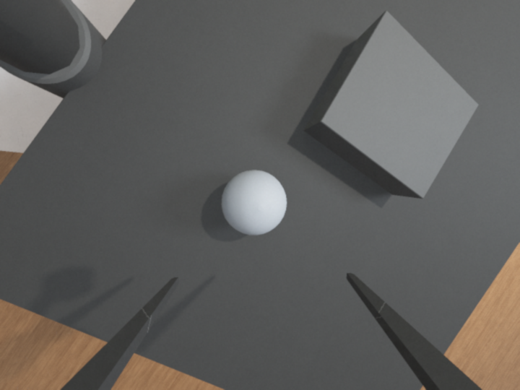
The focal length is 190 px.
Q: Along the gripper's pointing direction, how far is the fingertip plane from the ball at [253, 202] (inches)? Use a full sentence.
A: Measured along the approach axis, the fingertips are short of the ball at [253, 202] by 2.9 inches.
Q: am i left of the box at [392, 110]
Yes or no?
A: yes
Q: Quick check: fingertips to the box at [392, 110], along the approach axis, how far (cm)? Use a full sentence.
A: The remaining forward travel before the fingers are even with the box at [392, 110] is 13.7 centimetres.
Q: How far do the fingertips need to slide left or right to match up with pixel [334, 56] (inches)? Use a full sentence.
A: The sideways correction needed to align the end effector with pixel [334, 56] is 3.8 inches to the right.
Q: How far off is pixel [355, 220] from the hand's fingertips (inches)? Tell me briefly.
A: The distance from the fingertips to pixel [355, 220] is 8.9 inches.
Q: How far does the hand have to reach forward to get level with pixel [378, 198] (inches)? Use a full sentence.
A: Counting only the direction the gripper points, pixel [378, 198] is ahead of the jaw tips by 7.2 inches.
